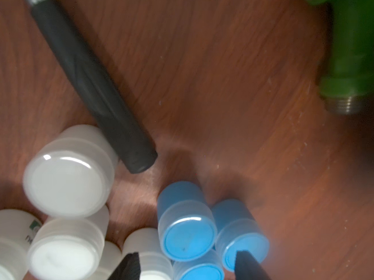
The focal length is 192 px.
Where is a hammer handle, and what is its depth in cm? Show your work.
Pixel: (91, 71)
Edge pixels: (68, 78), (98, 59)
Apparent span = √((98 − 68)² + (78 − 59)²) = 36 px
Real span ≈ 1.6 cm
Distance from the camera = focal length × real span / apparent span = 192 × 1.6 / 36 = 8.5 cm
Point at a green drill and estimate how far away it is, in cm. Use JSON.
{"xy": [349, 33], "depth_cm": 9.7}
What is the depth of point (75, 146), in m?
0.084
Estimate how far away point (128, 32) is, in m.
0.094
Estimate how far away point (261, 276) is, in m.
0.073
